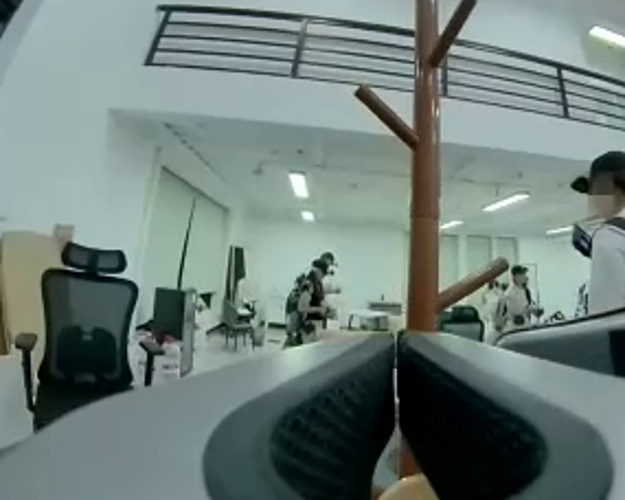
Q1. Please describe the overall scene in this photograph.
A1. The photograph shows a bright, white-walled indoor workspace with ceiling lights and a dark railing along an upper level. A brown wooden stand with angled pegs rises behind the dark gripper fingers in the foreground, and a black mesh office chair stands on the left. Several people wearing caps are visible in the background and at the right edge.

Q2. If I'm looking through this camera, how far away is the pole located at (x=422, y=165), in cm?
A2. 35 cm.

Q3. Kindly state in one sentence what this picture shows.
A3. The picture shows a gripper in front of a brown wooden stand with angled pegs, in a white room with office chairs and several people.

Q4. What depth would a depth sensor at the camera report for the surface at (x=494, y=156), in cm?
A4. 308 cm.

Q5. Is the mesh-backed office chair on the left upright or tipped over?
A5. Upright.

